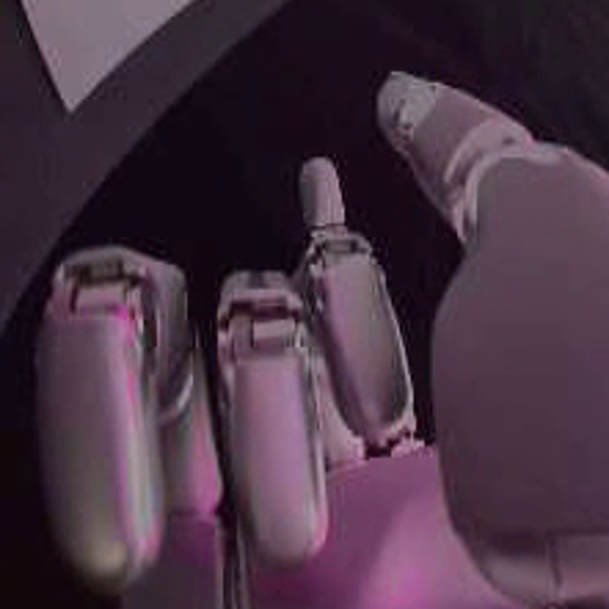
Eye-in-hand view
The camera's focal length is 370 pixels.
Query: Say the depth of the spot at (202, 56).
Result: 26.9 cm
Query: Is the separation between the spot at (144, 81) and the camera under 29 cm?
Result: yes
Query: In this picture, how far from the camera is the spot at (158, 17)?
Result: 18.6 cm
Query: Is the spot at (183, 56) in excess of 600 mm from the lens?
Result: no
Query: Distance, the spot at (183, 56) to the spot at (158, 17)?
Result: 6.5 cm
